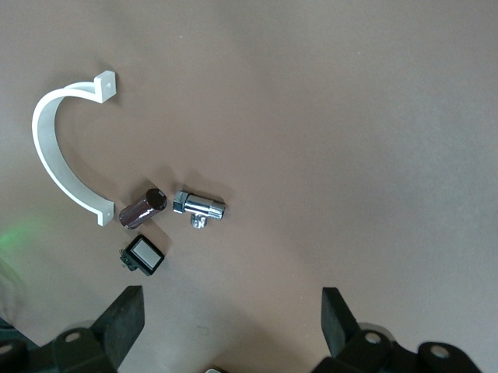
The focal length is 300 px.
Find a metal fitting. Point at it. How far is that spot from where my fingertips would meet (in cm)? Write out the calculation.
Where the fingertips would meet: at (232, 303), depth ≈ 16.4 cm
Metal fitting: at (203, 207), depth ≈ 34.4 cm
Ahead = object depth − fingertip depth = 34.4 − 16.4 = 18.0 cm
Right of the fingertips ≈ -4.4 cm
Down from the fingertips ≈ -4.2 cm
Total distance = √(ahead² + right² + down²) = √(18.0² + (-4.4)² + (-4.2)²) = 19.0 cm
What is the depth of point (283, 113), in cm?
28.2
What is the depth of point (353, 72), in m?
0.250
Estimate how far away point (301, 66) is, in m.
0.257
